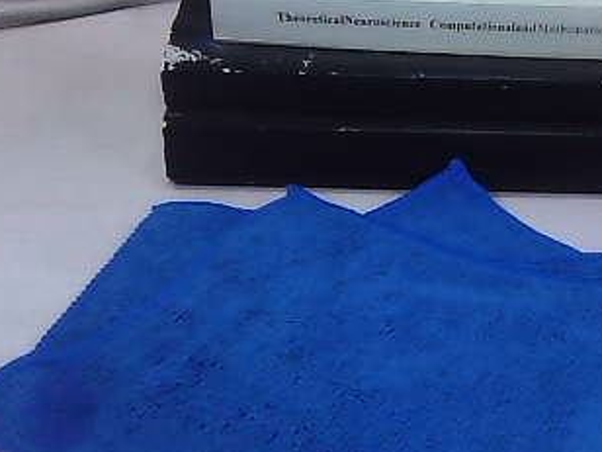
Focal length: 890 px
Tell me the distance from the viewpoint to point (567, 179). (Unit: cm) 37.3 cm
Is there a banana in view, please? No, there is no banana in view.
At what distance from the camera does the rag at (401, 417) appear? (Unit: cm) 26.6 cm
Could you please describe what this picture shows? A blue cloth lies on a white surface in front of a worn black object, with a book bearing the words "Theoretical Neuroscience" resting on top of it.
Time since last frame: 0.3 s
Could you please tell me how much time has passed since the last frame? It has been 0.3 s since the last frame.
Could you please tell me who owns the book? I'm sorry, but I can't tell who owns the book from the photo.
